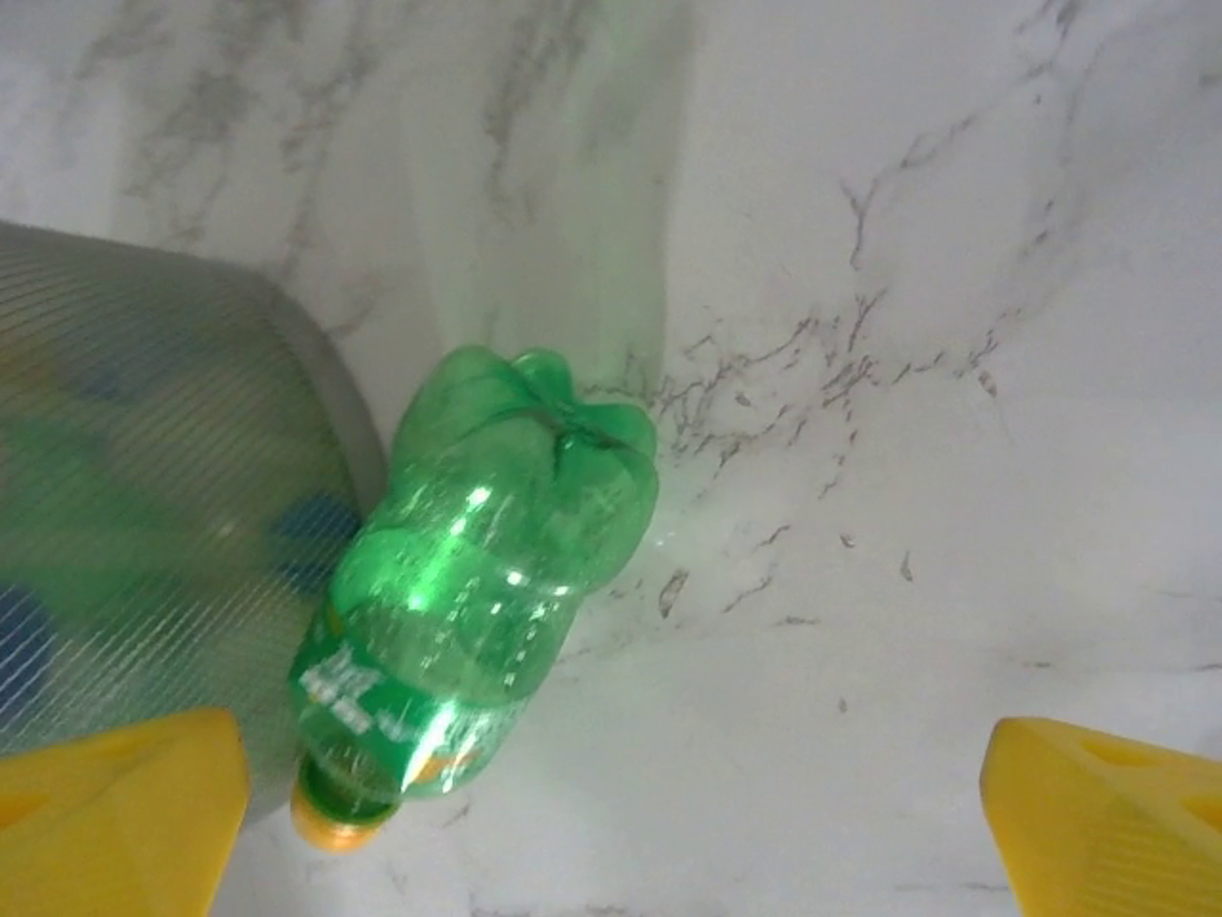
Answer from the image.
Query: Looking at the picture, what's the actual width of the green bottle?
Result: 0.054 metres or so.
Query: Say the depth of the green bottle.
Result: 0.161 metres or so.
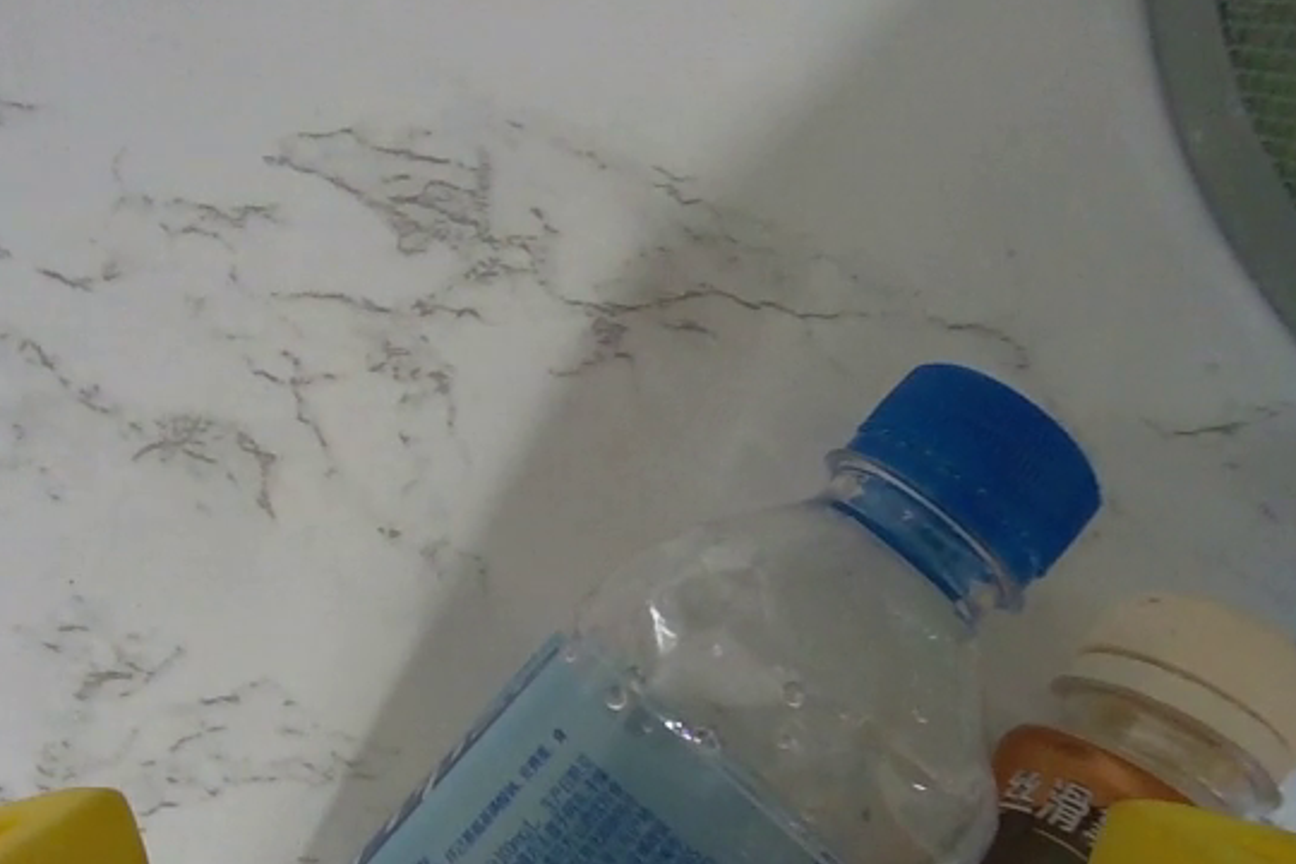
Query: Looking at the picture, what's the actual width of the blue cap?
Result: 0.019 metres or so.
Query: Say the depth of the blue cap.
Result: 0.121 metres or so.
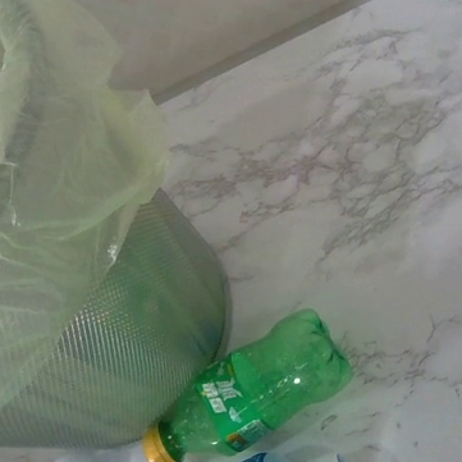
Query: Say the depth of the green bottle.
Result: 0.340 metres or so.
